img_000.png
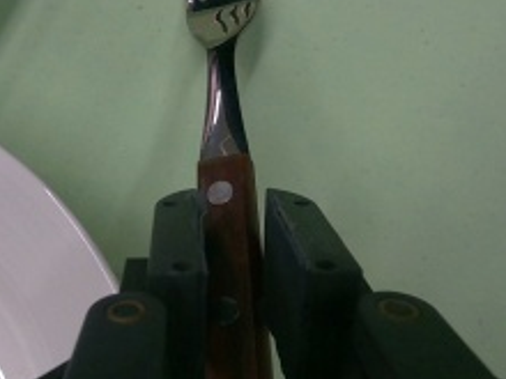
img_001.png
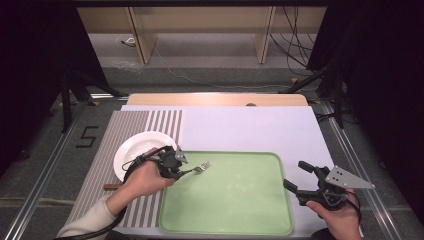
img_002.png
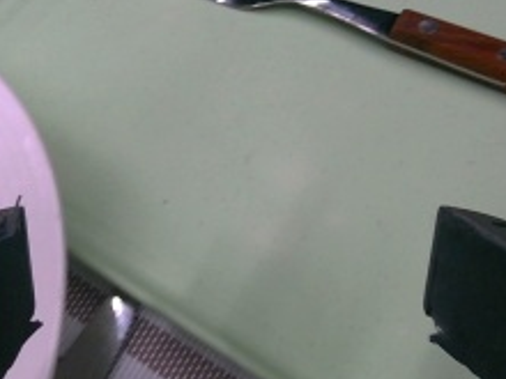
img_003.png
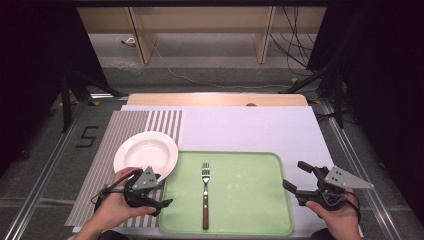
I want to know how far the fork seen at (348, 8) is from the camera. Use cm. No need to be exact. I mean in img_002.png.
Around 20 cm
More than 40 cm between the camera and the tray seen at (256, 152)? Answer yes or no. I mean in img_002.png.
No
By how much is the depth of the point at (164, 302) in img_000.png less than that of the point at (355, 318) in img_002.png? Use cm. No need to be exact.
8 cm
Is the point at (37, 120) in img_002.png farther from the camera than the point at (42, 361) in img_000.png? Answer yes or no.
Yes
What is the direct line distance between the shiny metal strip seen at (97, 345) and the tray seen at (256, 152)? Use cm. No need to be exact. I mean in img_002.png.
Around 8 cm
